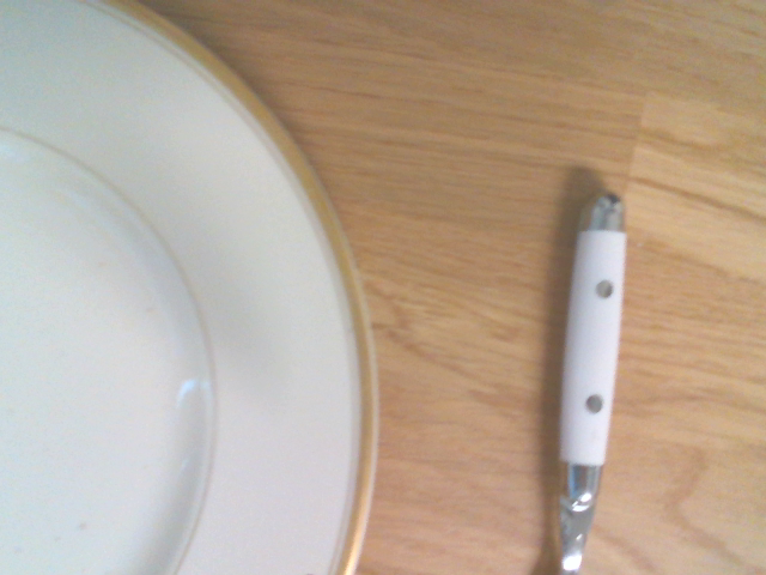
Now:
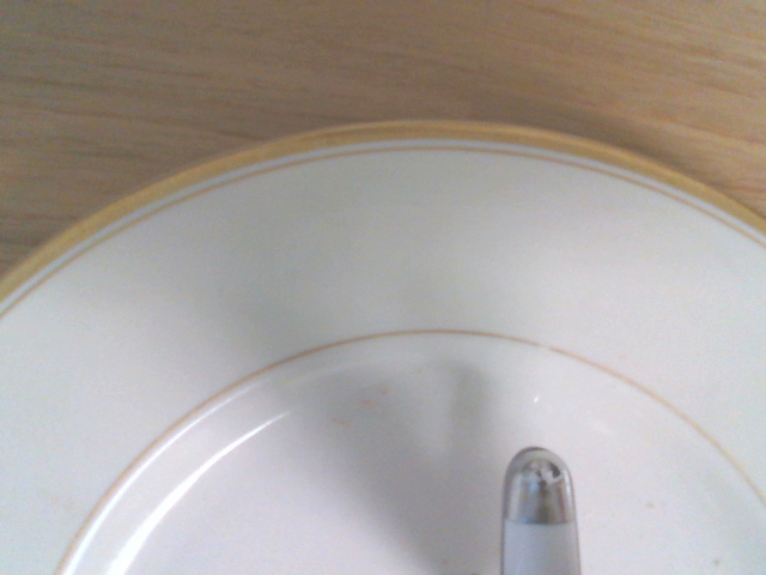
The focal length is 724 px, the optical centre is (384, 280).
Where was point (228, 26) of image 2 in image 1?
out of view
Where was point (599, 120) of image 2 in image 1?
out of view
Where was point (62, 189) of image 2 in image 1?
out of view
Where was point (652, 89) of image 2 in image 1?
out of view
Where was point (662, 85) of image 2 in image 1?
out of view
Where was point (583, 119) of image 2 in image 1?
out of view
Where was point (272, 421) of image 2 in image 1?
out of view
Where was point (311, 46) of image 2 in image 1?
out of view
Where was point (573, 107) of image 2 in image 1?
out of view
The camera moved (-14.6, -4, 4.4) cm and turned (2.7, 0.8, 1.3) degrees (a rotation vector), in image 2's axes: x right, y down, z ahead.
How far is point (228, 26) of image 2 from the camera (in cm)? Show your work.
Same point in image 1: out of view, so can't triangulate
Depth by eye ≈ 16.1 cm
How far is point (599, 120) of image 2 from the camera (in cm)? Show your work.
Same point in image 1: out of view, so can't triangulate
Depth by eye ≈ 16.5 cm
